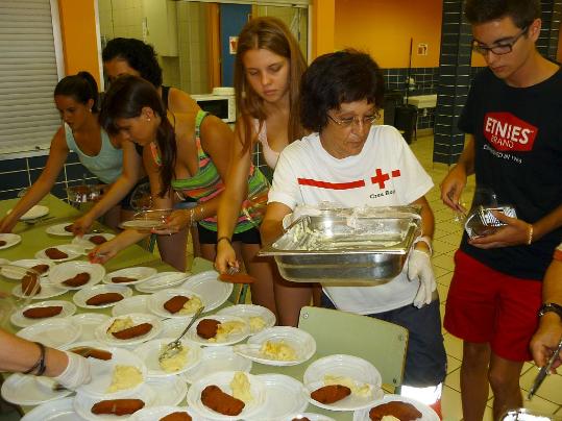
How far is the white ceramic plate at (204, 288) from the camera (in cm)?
190.0
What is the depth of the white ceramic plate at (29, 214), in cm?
283.1
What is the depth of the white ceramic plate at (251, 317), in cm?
169.2
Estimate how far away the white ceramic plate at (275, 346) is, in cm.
147.5
